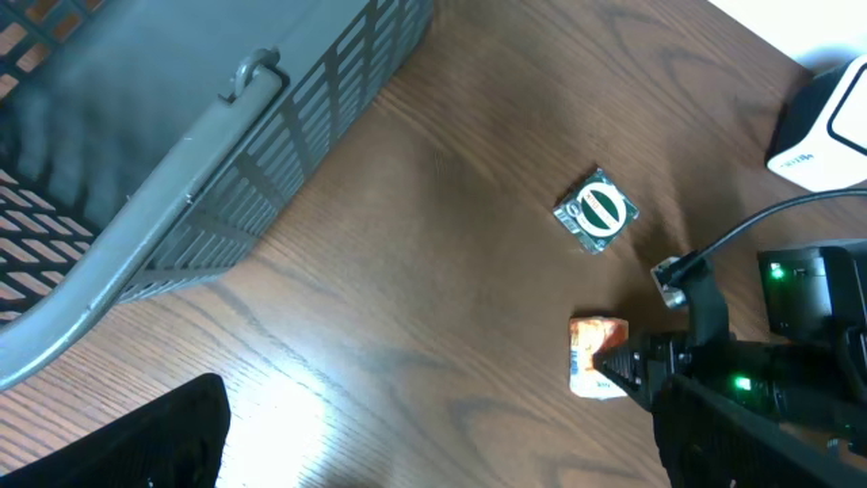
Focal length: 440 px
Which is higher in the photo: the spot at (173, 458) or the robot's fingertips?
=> the robot's fingertips
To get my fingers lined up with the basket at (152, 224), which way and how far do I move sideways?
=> left 4.1 inches
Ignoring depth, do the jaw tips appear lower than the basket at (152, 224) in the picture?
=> yes
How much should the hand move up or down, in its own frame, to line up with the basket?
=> up 0.3 inches
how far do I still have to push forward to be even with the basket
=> 3.0 inches
